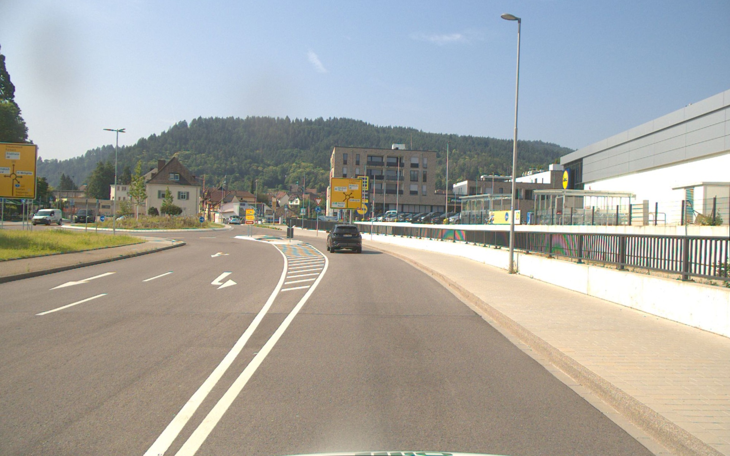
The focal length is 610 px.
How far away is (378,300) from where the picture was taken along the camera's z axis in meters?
13.1

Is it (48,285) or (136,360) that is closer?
(136,360)

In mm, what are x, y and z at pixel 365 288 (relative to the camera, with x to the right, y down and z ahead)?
(-142, 1528, 15316)

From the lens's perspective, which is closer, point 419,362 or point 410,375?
point 410,375

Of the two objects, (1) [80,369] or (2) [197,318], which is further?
(2) [197,318]

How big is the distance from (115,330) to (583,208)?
39842mm

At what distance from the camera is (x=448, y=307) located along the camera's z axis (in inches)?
469

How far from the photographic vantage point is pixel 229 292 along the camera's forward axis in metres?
13.9

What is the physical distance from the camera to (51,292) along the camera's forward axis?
1382cm

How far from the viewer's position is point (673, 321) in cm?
976

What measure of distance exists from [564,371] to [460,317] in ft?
13.4

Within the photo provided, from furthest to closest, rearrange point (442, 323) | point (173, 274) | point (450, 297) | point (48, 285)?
point (173, 274), point (48, 285), point (450, 297), point (442, 323)

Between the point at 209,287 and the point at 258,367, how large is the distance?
8.76 metres

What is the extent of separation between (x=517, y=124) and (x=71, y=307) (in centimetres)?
1448

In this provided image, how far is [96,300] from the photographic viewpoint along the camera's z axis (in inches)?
483

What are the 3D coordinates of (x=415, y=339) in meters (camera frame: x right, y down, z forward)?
(0.60, 1.50, 8.37)

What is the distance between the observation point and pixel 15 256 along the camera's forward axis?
21436mm

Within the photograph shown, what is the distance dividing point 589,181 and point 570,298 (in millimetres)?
43778

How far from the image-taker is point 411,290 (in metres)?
14.9

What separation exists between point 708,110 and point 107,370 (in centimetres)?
3488

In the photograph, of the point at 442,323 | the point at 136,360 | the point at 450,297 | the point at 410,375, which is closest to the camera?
the point at 410,375

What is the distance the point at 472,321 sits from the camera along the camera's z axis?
10.2m

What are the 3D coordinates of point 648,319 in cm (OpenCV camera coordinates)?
(444, 146, 983)
